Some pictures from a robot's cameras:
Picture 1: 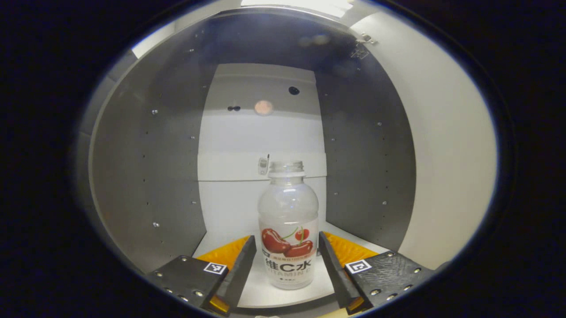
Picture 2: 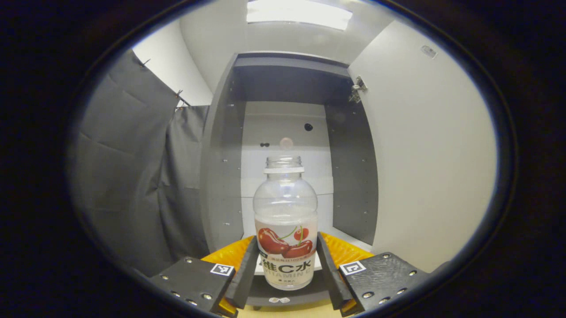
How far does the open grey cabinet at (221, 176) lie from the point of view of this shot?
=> Close to 12.0 inches.
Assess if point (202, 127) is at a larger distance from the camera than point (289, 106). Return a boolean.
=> True
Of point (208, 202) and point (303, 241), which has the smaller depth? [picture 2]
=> Pretty sure it's point (303, 241).
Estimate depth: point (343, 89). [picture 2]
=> Somewhere near 16.5 inches.
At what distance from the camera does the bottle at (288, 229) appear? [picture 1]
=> Estimated at 4.4 inches.
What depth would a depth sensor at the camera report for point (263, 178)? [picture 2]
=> About 21.4 inches.
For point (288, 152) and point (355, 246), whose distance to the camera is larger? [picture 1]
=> I'd go with point (288, 152).
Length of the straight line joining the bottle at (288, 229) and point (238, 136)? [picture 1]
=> 13.0 inches
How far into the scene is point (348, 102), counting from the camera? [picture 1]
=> Point (348, 102) sits about 11.6 inches away.
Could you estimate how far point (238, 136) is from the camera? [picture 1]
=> Point (238, 136) sits about 14.8 inches away.
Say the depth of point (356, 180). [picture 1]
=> About 11.3 inches.
